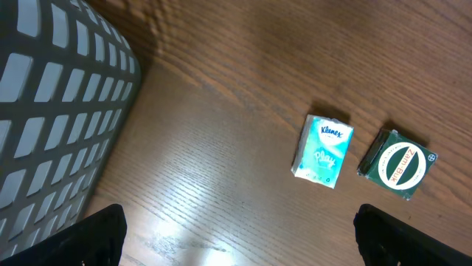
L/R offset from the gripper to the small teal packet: right by 4.0 in
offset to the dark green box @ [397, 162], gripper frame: right by 7.3 in, down by 3.1 in and forward by 6.5 in
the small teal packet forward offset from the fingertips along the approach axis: 6.9 in
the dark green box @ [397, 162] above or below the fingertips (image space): above
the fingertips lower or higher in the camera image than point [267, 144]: lower
